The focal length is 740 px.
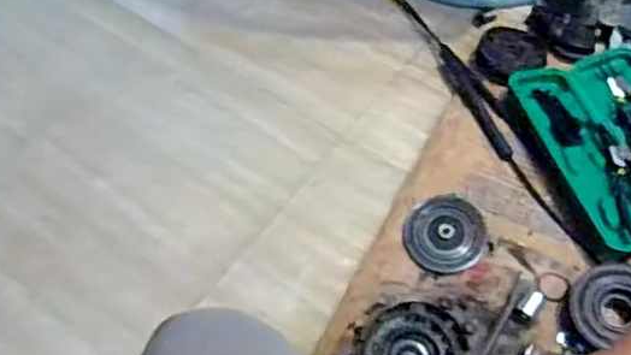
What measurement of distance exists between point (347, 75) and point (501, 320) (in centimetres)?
44.4

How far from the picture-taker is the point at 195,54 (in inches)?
47.02

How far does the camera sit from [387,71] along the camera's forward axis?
1.11 m

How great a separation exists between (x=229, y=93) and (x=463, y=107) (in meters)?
0.36

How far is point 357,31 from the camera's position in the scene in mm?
1171

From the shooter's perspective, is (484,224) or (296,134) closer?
(484,224)

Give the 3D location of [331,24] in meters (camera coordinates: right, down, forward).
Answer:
(0.026, -0.246, 1.185)

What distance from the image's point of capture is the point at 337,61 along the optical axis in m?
1.14

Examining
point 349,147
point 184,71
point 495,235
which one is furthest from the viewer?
point 184,71

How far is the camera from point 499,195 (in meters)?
0.97

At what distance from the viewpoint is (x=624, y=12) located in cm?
105.5

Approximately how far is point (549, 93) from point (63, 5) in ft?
2.58

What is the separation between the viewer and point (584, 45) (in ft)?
3.50

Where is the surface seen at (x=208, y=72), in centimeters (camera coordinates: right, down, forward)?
(-16.7, -16.5, 117.5)

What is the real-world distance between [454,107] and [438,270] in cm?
25.2

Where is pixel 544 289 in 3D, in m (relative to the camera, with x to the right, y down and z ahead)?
(0.281, 0.137, 0.887)

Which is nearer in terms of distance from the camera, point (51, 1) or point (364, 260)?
point (364, 260)

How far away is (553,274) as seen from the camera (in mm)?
895

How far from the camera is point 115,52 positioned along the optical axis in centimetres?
120.1

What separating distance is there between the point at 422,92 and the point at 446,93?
35mm

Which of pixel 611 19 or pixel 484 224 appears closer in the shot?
pixel 484 224

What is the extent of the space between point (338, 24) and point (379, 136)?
9.48 inches

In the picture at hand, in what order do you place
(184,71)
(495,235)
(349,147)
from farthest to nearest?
(184,71) > (349,147) > (495,235)
